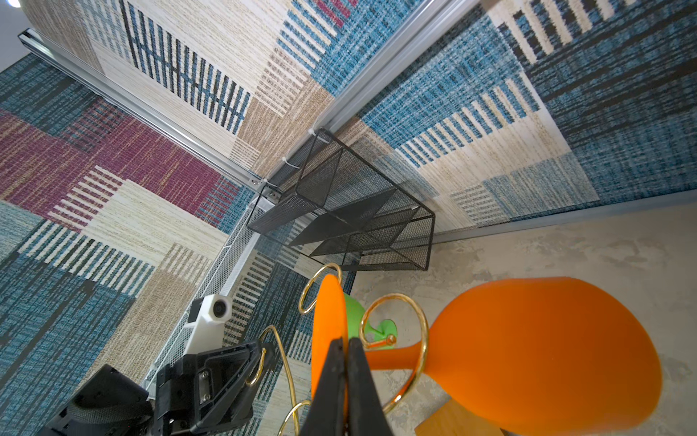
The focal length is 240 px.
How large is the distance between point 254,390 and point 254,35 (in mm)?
431

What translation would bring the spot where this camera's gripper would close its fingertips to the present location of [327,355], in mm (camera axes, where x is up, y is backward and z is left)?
(5, 10, 5)

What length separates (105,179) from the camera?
56.2 cm

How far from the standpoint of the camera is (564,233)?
39.4 cm

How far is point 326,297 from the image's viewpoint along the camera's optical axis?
0.12 metres

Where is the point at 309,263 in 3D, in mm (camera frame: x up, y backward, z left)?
(-146, -802, 116)

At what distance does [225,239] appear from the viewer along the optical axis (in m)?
0.68

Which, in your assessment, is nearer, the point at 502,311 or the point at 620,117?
the point at 502,311

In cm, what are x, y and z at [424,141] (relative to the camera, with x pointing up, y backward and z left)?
(11.9, -42.5, -13.9)

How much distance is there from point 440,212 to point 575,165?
0.792 ft

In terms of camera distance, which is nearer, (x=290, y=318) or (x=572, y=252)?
(x=572, y=252)

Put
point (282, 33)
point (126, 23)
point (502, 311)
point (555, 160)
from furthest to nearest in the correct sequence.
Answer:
point (126, 23)
point (555, 160)
point (282, 33)
point (502, 311)

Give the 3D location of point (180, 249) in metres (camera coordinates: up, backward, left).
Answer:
(-0.079, -0.618, 0.414)

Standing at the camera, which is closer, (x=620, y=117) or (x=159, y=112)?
(x=620, y=117)

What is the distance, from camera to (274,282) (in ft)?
2.40

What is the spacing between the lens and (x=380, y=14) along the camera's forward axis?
11.29 inches

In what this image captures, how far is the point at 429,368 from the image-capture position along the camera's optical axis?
12.4cm

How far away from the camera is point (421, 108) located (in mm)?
375

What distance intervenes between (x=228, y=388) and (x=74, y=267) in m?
0.51

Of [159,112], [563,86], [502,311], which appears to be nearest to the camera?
[502,311]

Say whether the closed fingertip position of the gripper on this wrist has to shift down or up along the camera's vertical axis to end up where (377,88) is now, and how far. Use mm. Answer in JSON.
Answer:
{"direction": "up", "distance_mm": 200}

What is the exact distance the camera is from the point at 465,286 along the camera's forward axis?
48.5 centimetres

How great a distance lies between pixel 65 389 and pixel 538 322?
0.77 m

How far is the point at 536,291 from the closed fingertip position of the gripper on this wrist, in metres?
0.11

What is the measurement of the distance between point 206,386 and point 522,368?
0.967 feet

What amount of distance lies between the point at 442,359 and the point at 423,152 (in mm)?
376

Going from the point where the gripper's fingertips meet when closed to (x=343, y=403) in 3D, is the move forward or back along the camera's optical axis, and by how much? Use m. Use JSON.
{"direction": "back", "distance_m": 0.027}
